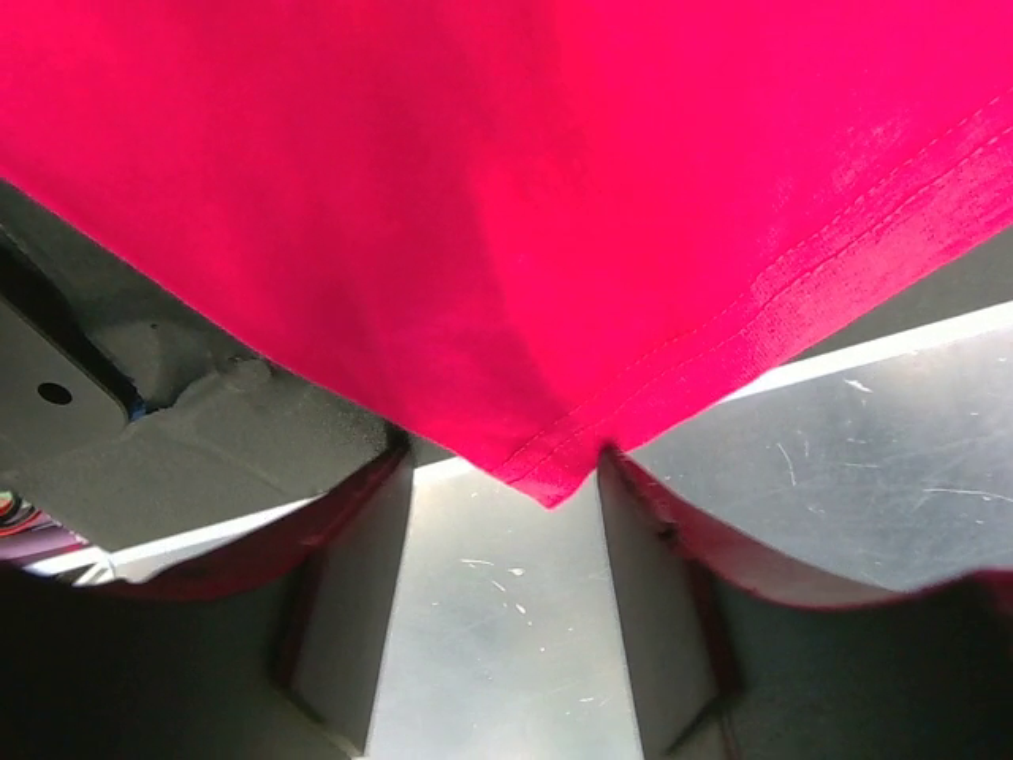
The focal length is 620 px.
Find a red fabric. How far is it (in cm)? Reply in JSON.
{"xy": [532, 225], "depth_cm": 11.0}
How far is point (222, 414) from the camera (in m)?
0.14
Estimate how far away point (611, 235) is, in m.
0.11
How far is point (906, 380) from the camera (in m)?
0.14
